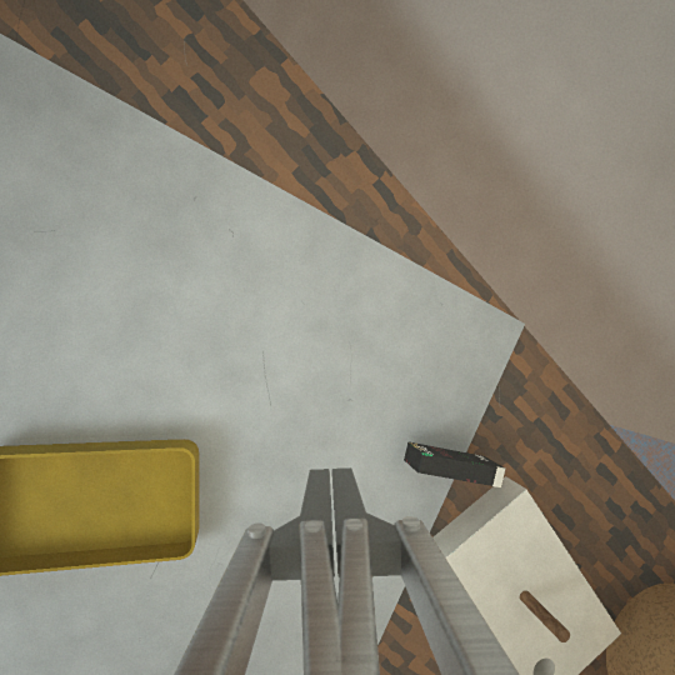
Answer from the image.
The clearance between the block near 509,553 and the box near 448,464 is 1.7 cm.
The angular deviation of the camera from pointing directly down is 13 deg.
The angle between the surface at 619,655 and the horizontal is 75 deg.
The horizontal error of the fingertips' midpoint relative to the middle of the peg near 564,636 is 24.2 cm.
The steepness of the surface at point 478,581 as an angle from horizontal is 0 deg.
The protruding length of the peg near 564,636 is 3.9 cm.
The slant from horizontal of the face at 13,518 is 0 deg.
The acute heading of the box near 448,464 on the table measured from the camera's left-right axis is 14 deg.
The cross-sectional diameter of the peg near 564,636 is 0.9 cm.
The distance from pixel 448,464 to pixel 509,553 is 9.3 cm.
